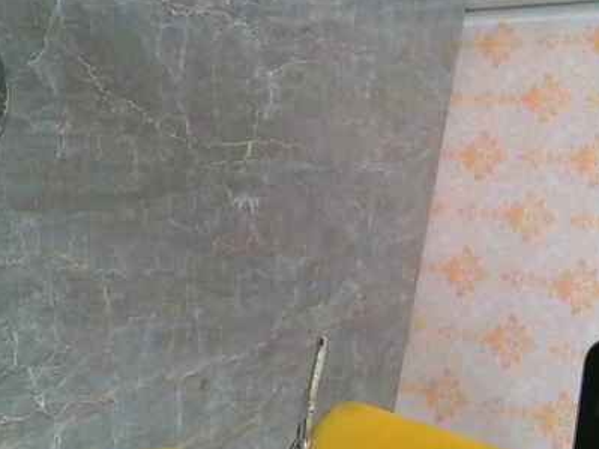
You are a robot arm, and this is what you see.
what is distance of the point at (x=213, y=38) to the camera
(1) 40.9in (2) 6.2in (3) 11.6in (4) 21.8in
3
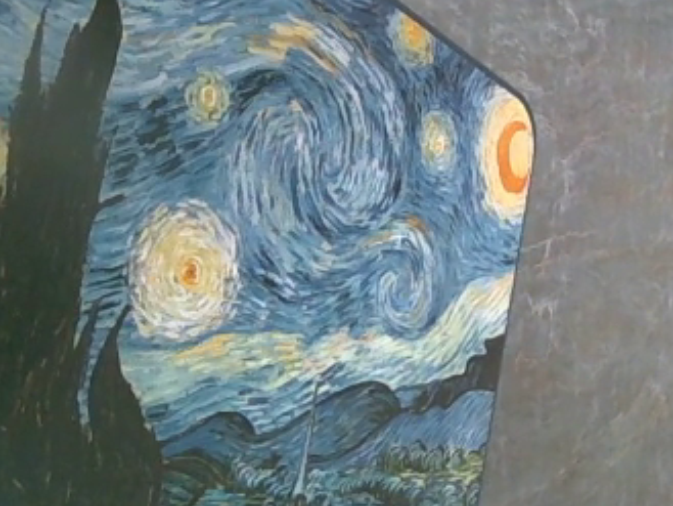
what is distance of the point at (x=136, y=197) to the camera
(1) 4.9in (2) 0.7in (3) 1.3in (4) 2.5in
1
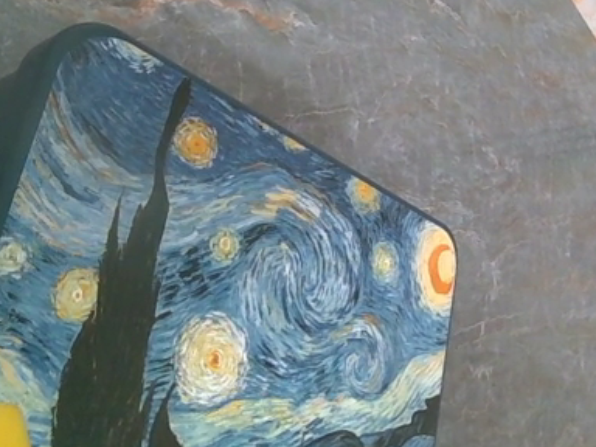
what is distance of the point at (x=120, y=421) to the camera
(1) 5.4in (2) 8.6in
1
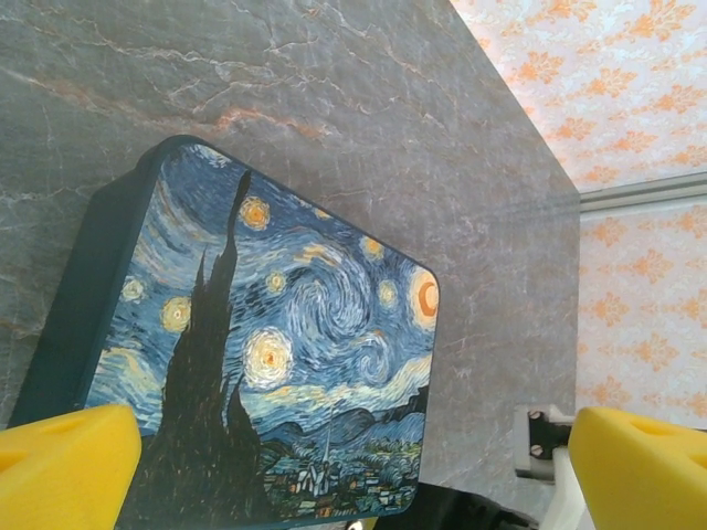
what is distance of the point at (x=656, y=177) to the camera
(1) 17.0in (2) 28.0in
2
